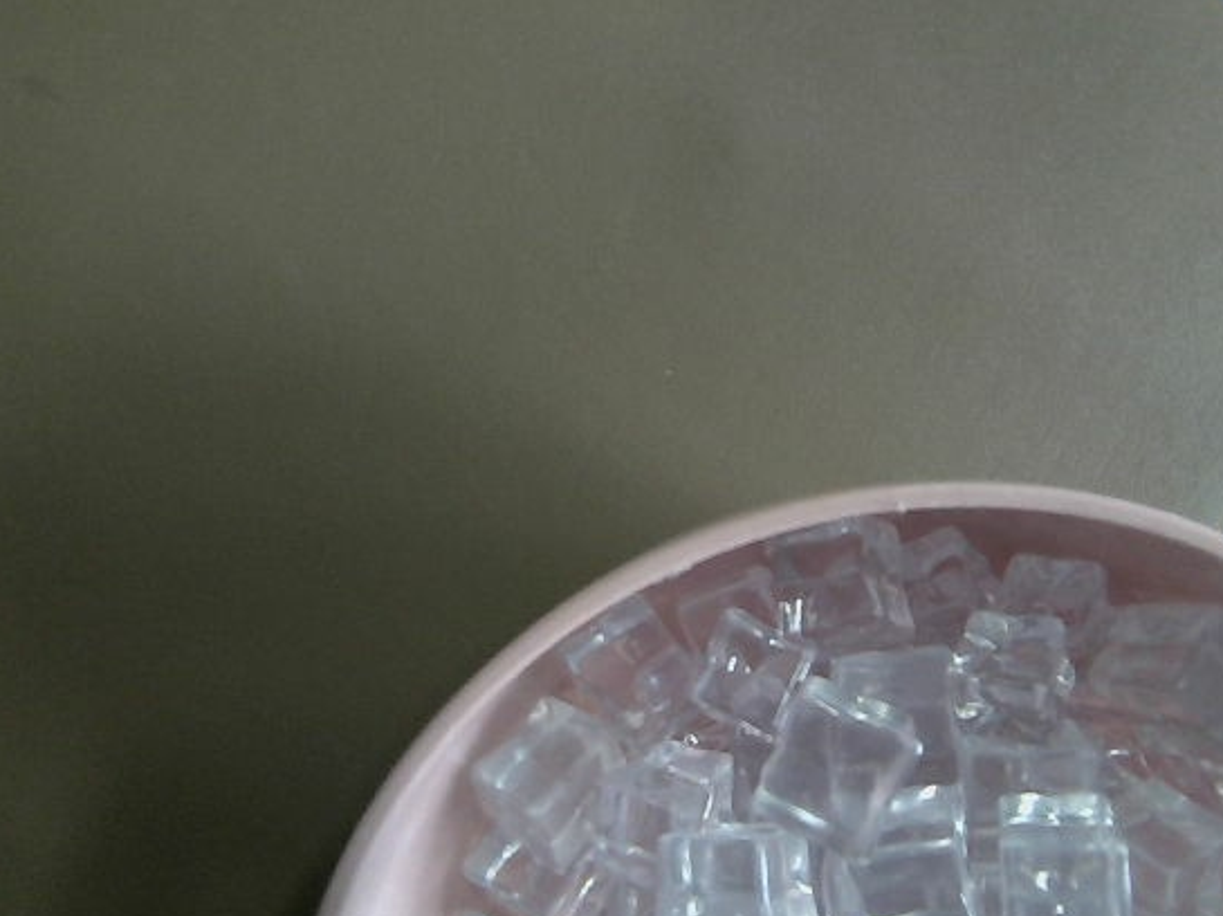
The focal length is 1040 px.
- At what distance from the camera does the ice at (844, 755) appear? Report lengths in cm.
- 18.7 cm or so.
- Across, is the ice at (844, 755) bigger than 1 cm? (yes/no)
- yes
